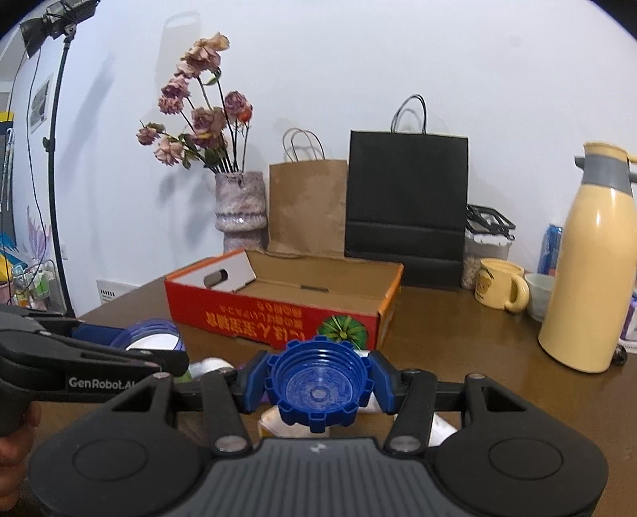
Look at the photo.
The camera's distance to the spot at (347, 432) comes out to 0.24 m.
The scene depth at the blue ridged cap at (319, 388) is 0.13 m.
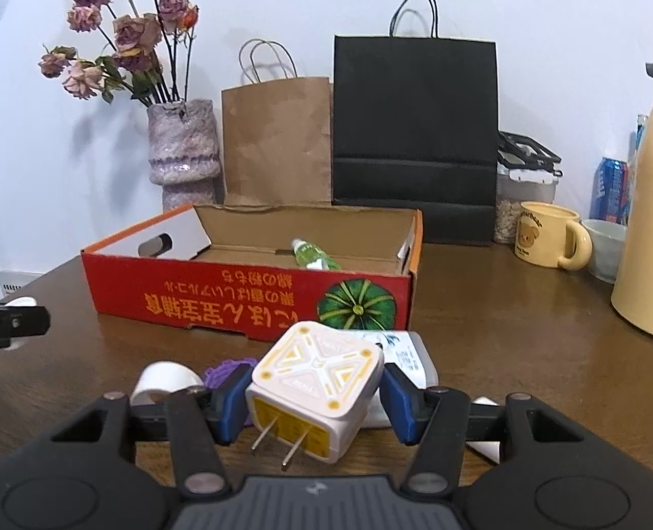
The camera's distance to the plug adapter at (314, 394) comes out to 0.11 m.
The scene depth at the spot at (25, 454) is 0.05 m.
